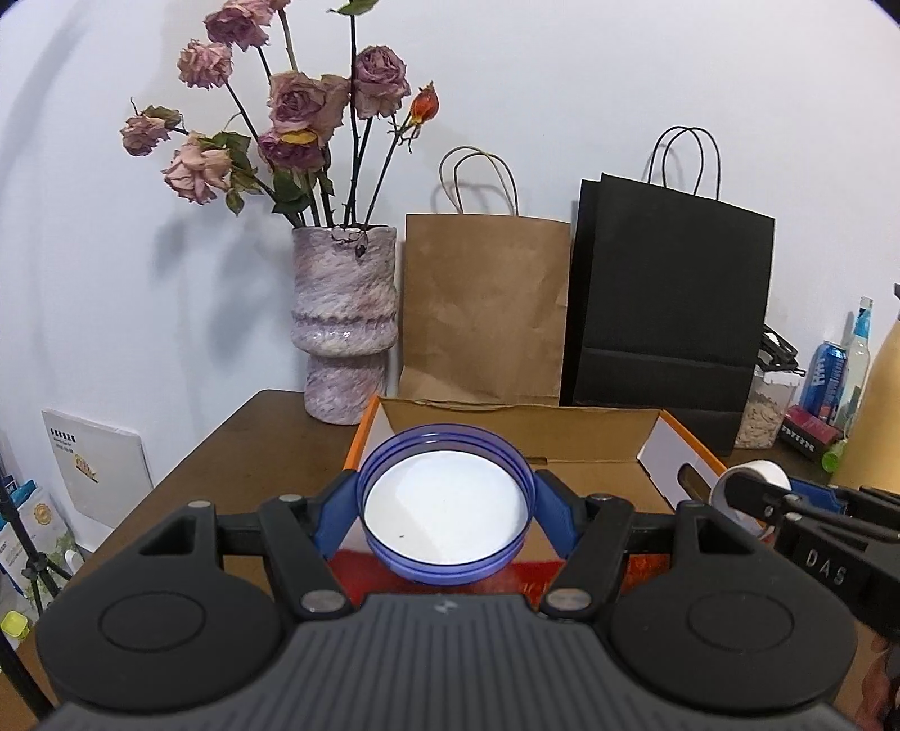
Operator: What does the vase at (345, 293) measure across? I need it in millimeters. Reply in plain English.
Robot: The span of the vase at (345, 293) from edge to edge is 126 mm.
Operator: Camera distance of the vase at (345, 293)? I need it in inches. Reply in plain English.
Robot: From the lens, the vase at (345, 293) is about 17.6 in away.
